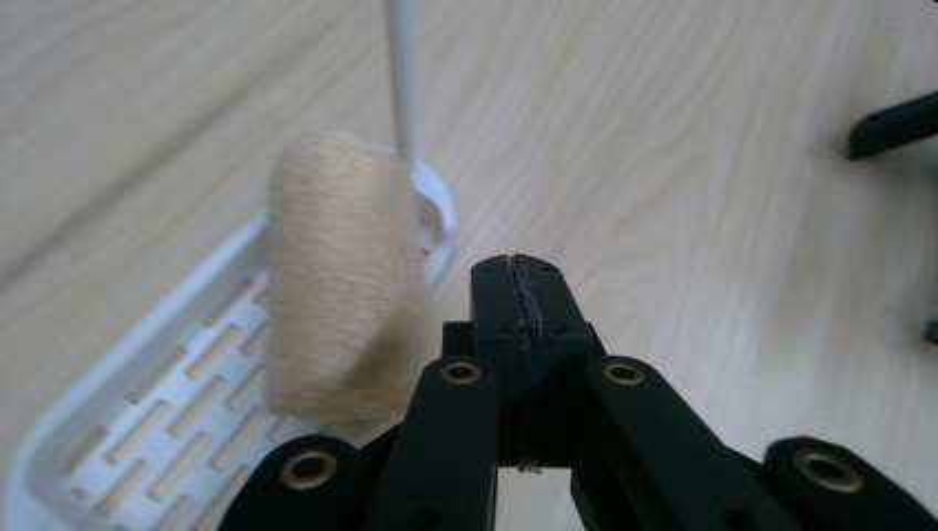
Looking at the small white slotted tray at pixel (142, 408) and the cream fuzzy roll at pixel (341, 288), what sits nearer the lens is the cream fuzzy roll.
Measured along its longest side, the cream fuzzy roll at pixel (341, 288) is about 81 mm.
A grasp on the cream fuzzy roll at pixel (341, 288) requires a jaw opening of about 42 mm.
